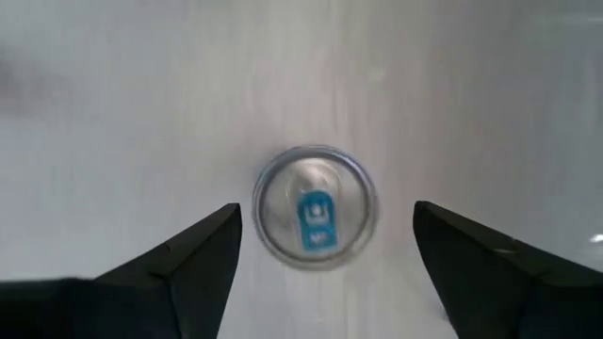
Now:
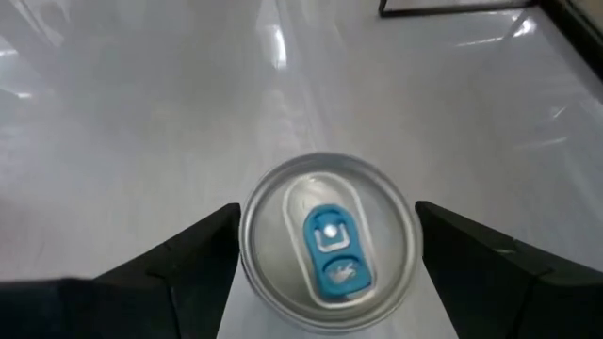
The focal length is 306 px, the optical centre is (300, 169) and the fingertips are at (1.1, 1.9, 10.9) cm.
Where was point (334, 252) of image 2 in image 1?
[316, 225]
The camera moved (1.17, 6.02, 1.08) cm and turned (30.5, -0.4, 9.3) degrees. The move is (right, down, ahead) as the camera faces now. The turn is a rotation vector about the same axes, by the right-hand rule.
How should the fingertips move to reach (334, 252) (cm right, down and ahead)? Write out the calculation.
In image 1: (316, 225)
Lens distortion: small
Corrected for the turn = (316, 225) rotated by (-30.5, 0.4, -9.3) degrees = (351, 428)
Parallax in y = 428 − 252 = 176 px
Pixels from centre = 428 − 169 = 259 px
Depth = (focal length × move down − pixels from centre × move ahead) / parallax = (306 × 6.02 − 259 × 1.08) / 176 = (1842.12 − 279.72) / 176 = 1562.4 / 176 = 8.9 cm
Right of the camera = (x − centre x) × depth / focal length = (334 − 300) × 8.9 / 306 = 1.0 cm
Down from the camera = (y − centre y) × depth / focal length = (252 − 169) × 8.9 / 306 = 2.4 cm
From the fingertips = (right, down, depth) − fingertips = (1.0, 2.4, 8.9) − (1.1, 1.9, 10.9) = (-0.1, 0.5, -2.0) cm
If I closed now, would that point be between the fingertips? yes
